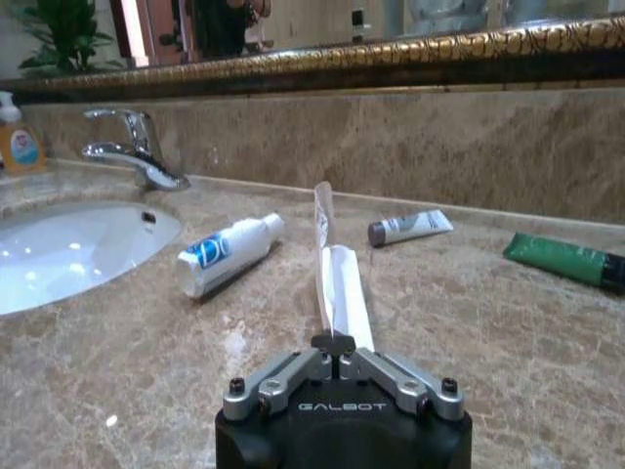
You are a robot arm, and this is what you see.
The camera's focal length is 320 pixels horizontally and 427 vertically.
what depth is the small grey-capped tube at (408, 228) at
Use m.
Roughly 0.394 m.
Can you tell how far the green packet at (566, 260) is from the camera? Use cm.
Roughly 31.0 cm.
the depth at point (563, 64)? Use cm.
Roughly 37.6 cm.
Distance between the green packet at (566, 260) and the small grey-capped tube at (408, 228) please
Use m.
Roughly 0.158 m.
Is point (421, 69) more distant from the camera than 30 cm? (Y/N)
Y.
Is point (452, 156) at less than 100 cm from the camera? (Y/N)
Y.
